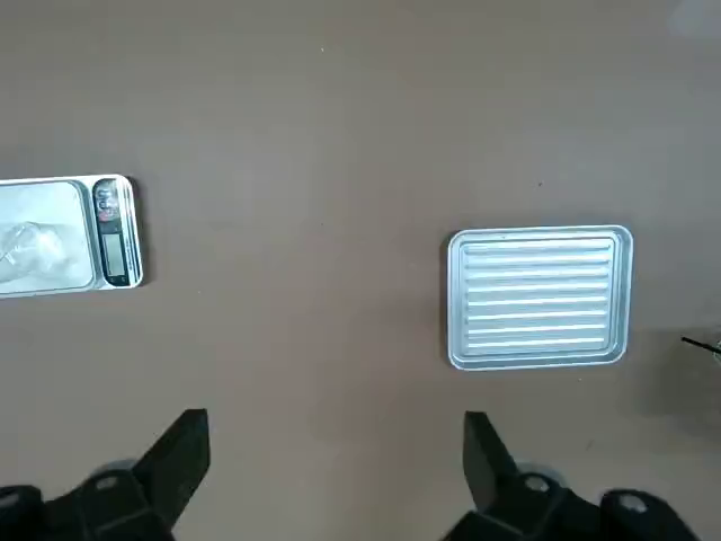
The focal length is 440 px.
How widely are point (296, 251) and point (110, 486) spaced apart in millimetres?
507

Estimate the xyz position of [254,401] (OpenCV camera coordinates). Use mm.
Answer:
(-155, 180, 626)

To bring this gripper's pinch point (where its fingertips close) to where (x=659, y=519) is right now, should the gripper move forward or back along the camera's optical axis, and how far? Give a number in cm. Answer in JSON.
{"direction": "back", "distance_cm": 7.2}

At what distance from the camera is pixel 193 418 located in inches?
5.10

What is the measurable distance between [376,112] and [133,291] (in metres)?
0.41

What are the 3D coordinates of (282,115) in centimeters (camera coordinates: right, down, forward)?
(-10.4, -21.0, 56.7)

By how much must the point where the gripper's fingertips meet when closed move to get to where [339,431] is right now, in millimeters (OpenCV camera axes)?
(-25, 175, 481)

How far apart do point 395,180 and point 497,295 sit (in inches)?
8.36

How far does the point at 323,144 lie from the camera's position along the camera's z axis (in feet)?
1.88

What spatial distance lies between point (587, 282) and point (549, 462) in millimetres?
278

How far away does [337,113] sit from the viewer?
56.8cm

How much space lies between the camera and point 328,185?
583 mm

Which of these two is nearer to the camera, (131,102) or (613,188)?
(131,102)

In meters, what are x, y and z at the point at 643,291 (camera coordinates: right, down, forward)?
(0.402, 0.021, 0.619)

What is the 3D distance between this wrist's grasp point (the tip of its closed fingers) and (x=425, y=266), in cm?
46.2

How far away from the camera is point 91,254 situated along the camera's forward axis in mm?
564

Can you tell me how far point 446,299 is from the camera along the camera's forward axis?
2.006ft

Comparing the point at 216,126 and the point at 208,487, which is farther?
the point at 208,487

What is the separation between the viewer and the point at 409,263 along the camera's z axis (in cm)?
60.2

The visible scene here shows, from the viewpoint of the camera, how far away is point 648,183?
595mm

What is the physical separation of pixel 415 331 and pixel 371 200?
193 mm

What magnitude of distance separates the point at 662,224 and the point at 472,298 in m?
0.28

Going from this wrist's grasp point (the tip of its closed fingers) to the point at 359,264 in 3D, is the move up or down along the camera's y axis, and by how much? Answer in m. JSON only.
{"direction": "up", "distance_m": 0.068}

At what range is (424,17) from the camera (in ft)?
1.81
